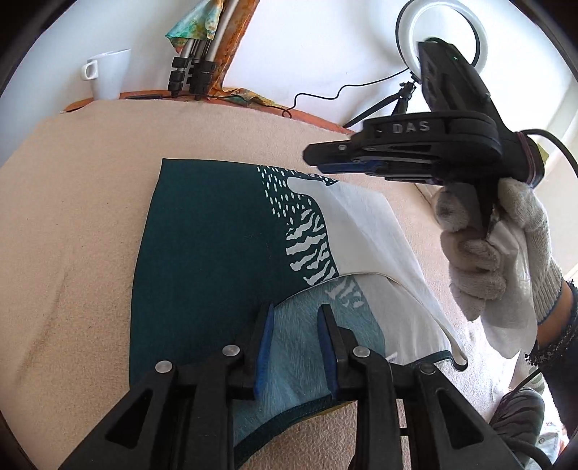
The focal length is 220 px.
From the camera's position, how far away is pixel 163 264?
119 mm

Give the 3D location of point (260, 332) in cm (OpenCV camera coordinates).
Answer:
(-1.4, 3.7, 9.4)

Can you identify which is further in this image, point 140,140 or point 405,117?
point 140,140

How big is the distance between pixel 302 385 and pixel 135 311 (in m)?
0.10

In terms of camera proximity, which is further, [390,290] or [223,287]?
[390,290]

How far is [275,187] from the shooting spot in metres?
0.17

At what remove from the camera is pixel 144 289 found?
0.11 metres

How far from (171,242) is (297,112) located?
0.40 meters

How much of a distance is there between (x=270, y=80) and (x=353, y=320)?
44.0cm

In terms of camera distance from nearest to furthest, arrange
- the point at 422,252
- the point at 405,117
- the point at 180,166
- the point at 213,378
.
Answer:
the point at 213,378
the point at 405,117
the point at 180,166
the point at 422,252

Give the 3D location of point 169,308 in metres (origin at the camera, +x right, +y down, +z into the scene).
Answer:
(-0.068, 0.033, 0.108)

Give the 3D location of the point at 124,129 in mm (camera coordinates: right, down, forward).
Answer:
(-195, -140, 175)

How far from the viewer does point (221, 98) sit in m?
0.31

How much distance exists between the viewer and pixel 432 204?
370 millimetres

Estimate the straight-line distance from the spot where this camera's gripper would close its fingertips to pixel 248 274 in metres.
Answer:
0.03

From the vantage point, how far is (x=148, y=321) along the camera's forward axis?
0.10m

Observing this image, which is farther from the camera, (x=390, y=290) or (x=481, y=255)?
(x=390, y=290)

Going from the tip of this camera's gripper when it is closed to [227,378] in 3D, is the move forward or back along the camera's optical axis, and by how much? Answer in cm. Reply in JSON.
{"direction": "back", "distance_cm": 6.4}

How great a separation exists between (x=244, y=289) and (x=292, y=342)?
0.137 ft

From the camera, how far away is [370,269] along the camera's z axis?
164 mm

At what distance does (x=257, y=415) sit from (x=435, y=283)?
24.3 cm

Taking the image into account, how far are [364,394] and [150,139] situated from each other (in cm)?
27.2

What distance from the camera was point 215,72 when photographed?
10.49 inches

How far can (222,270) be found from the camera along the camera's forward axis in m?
0.13

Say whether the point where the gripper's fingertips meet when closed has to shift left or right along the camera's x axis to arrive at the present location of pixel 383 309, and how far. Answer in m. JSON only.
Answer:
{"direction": "right", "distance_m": 0.067}

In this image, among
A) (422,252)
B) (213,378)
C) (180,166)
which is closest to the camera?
(213,378)

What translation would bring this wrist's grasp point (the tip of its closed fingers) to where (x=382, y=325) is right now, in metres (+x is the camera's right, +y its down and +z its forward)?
(0.063, 0.018, 0.009)
